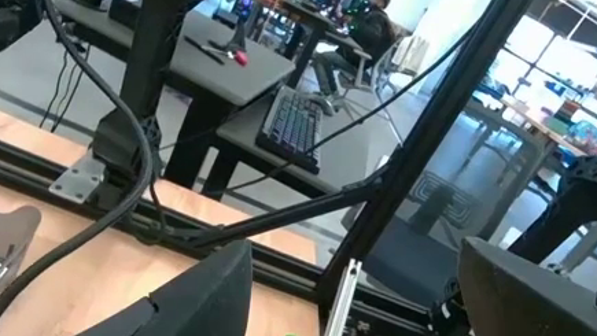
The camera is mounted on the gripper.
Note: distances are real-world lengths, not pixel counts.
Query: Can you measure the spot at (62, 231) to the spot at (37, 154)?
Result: 166 mm
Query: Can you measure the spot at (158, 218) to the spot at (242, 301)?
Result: 635 mm
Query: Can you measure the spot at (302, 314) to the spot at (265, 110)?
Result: 610 mm
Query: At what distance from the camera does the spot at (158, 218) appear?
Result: 694 mm
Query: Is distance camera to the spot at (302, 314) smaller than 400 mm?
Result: No
